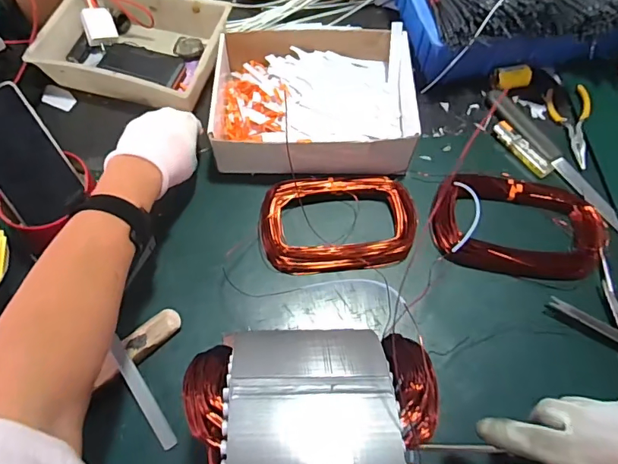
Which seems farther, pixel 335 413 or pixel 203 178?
pixel 203 178

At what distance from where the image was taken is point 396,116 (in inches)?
23.56

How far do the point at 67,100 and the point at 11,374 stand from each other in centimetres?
47.7

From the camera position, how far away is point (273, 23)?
689 mm

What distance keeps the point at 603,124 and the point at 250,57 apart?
0.47 m

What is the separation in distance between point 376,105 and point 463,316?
0.908 feet

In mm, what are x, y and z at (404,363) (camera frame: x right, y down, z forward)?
(62, 87, 323)

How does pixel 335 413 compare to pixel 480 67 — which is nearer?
pixel 335 413

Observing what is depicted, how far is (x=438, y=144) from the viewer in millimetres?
621

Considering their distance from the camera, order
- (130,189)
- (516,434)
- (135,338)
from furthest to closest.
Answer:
(135,338) → (130,189) → (516,434)

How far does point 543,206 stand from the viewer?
0.58 metres

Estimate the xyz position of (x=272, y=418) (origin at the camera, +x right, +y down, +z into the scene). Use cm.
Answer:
(-2.3, 11.1, 28.5)

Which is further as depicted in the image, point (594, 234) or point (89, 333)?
point (594, 234)

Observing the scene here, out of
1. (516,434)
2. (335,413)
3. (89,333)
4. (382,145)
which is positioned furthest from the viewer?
(382,145)

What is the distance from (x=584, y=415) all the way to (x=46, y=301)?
394 millimetres

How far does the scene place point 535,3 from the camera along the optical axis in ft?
1.78

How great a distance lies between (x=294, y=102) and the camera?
578 mm

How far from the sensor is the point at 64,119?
2.057 feet

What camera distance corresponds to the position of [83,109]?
63.4cm

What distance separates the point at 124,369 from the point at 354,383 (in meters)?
0.27

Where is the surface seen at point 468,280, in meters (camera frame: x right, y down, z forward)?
(0.175, 0.052, 0.537)

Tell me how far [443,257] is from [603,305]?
172 mm

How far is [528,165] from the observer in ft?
1.99
